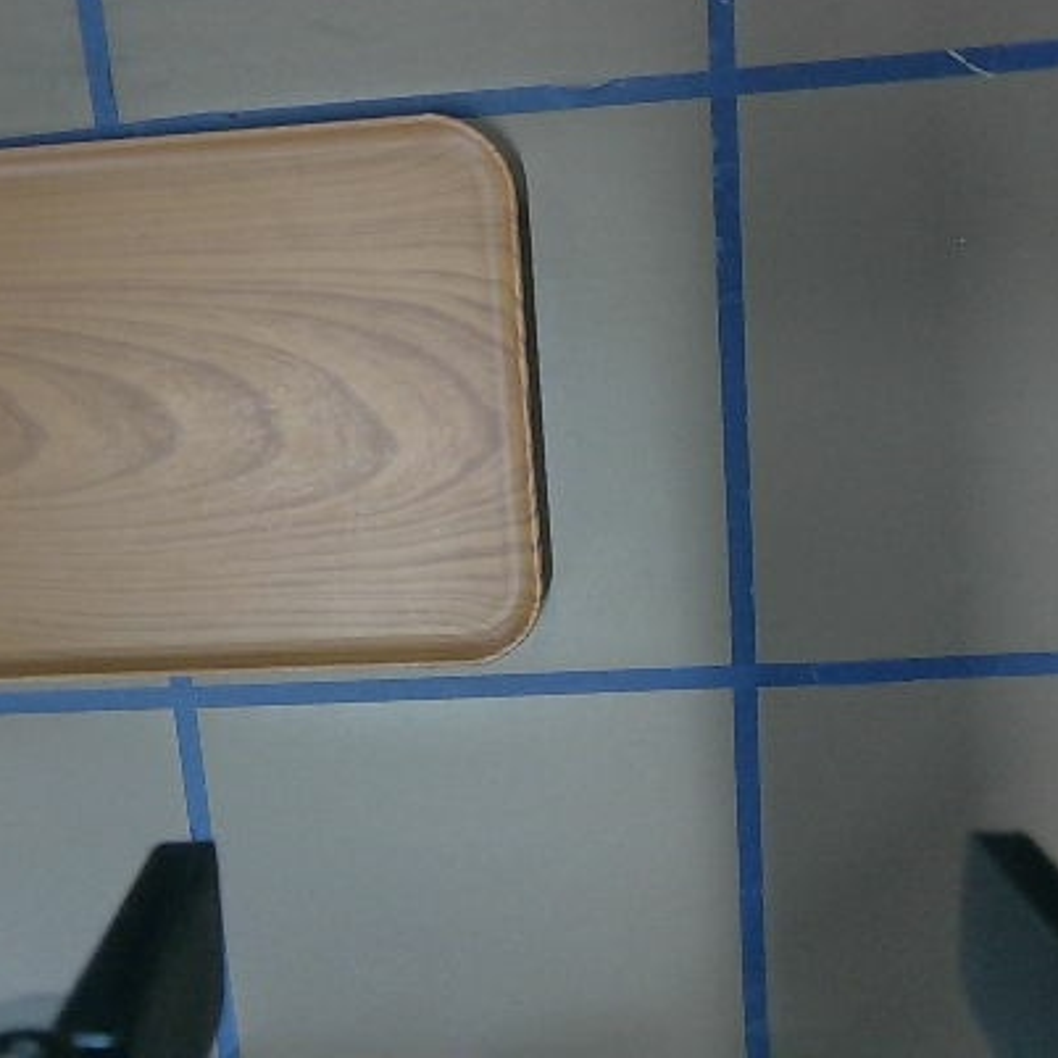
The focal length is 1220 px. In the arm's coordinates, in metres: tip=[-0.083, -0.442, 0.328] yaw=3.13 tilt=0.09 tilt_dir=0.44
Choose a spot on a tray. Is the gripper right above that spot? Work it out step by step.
Tray: at (169, 401)
Spot straight below the gripper: (595, 441)
Offset right in the image ≈ -0.177 m
Offset up in the image ≈ 0.019 m
Image right, in the arm's axes = (cos(yaw), sin(yaw)) = (cos(3.13), sin(3.13)) = (-1.000, 0.012)
Image up, in the arm's axes = (-sin(yaw), cos(yaw)) = (-0.012, -1.000)
Move = offset right × image right + offset up × image up = -0.177 × (-1.000, 0.012) + 0.019 × (-0.012, -1.000) = (0.177, -0.021) m
Target = tip + move = (-0.083, -0.442) + (0.177, -0.021) = (0.094, -0.463) m
Length of the move = √(0.177² + (-0.021)²) = 0.178 m
Lined up (within 0.02 m)? 0.178 ≥ 0.02, so no
